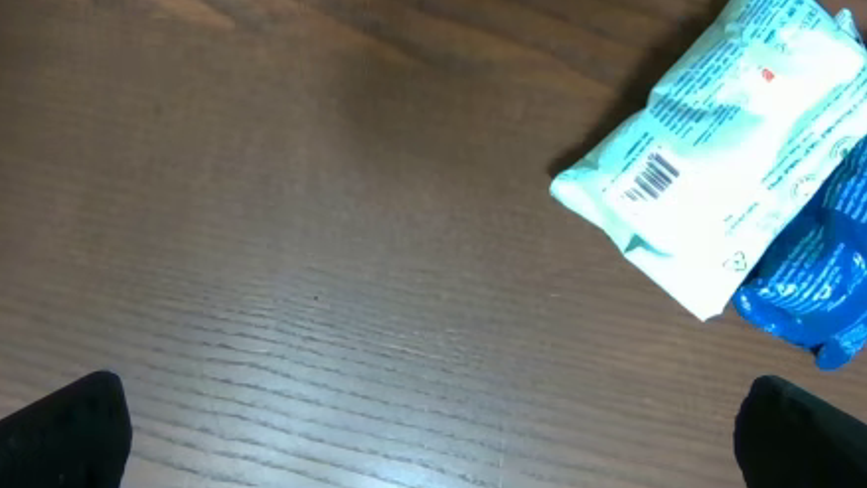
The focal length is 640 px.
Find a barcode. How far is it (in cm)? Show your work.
Position in the image: (654, 178)
Edges: (630, 199), (668, 161)
Size in pixels = √((668 − 630)² + (199 − 161)²) = 54 px
Actual size ≈ 2.0 cm
Distance from the camera = focal length × actual size ÷ size in pixels = 640 × 2.0 ÷ 54 = 23.7 cm
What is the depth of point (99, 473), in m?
0.09
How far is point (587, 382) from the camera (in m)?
0.27
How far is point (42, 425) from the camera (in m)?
0.08
